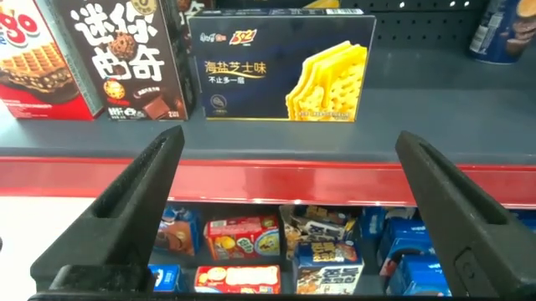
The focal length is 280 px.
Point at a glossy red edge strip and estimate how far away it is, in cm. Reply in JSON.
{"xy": [224, 181], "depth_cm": 25.0}
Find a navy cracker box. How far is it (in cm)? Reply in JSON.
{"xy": [281, 57], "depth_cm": 24.9}
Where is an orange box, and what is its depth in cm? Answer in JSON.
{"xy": [243, 237], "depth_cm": 56.9}
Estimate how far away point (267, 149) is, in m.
0.25
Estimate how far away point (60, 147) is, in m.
0.26
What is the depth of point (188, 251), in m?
0.61
